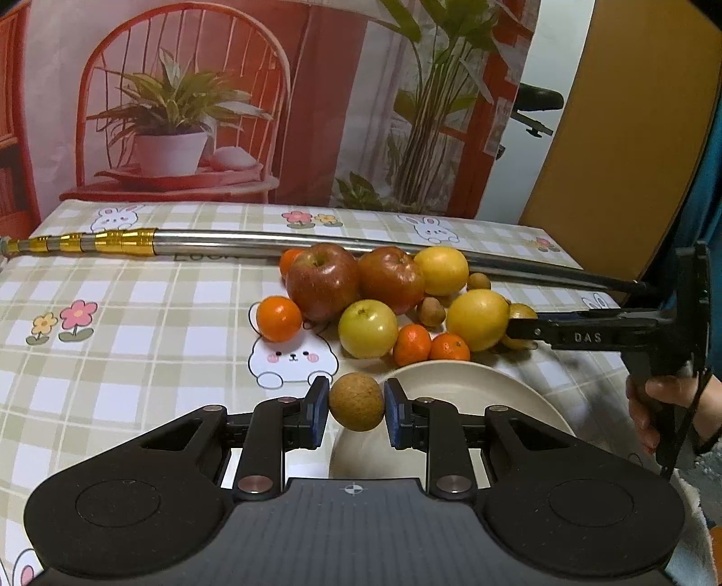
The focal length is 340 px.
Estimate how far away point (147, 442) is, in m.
0.071
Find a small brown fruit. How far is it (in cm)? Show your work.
Position in the image: (356, 402)
Endpoints: (352, 372), (360, 432)
Apparent size = sqrt((360 - 352)**2 + (432 - 372)**2) = 61 px
Actual size ~ 2.6 cm
Distance = focal length * actual size / apparent size = 340 * 2.6 / 61 = 14.5 cm
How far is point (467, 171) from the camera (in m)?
0.712
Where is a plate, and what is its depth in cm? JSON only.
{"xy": [487, 383], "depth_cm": 25.0}
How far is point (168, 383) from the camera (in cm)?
21.4
